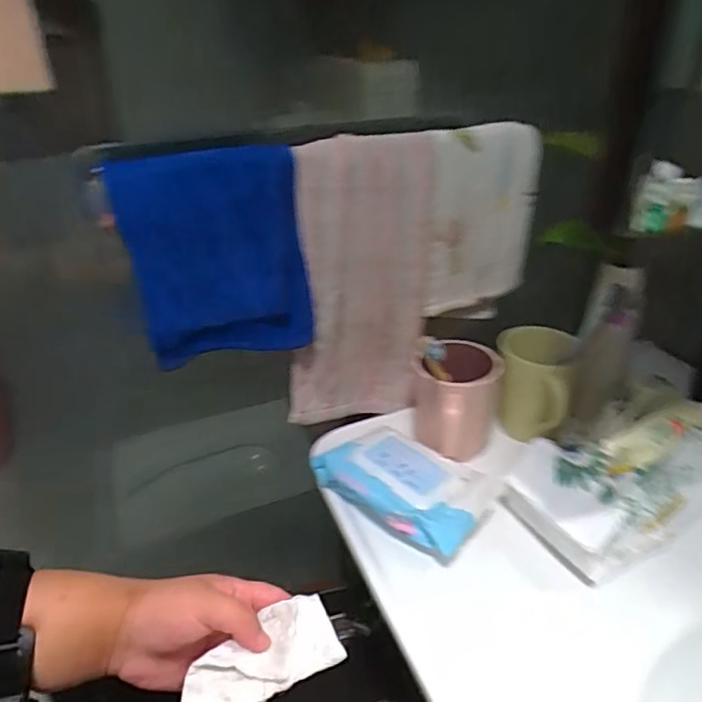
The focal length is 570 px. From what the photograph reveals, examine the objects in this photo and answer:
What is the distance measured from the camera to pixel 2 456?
1.497 meters

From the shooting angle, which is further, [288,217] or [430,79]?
[430,79]

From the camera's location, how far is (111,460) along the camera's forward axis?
160.0cm

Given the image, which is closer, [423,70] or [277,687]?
[277,687]

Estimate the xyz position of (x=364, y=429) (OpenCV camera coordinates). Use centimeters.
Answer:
(1.4, 8.3, 60.3)

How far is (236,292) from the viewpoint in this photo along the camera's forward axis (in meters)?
0.534

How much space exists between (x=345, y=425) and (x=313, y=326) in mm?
126

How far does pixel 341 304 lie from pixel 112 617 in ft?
1.153

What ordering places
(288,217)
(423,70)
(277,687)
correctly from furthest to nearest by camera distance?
1. (423,70)
2. (288,217)
3. (277,687)

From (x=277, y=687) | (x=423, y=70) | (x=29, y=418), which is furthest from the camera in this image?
(x=29, y=418)

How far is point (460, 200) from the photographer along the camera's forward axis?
0.585 metres

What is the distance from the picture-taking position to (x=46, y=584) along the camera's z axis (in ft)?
1.168

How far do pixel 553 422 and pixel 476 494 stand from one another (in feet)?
0.382

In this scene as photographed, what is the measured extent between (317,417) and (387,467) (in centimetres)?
15.5

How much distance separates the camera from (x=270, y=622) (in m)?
0.380

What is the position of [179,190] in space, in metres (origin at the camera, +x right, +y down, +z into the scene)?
(-0.145, -0.135, 0.478)

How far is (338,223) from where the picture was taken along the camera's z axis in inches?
21.80

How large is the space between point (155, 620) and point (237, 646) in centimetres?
5.5

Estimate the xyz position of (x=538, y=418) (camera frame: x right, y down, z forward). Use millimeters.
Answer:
(190, 69, 574)

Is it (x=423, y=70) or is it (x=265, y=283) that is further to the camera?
(x=423, y=70)

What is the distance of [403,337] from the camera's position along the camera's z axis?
638mm

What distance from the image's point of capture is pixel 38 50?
1.334 m

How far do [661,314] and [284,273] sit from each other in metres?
0.507
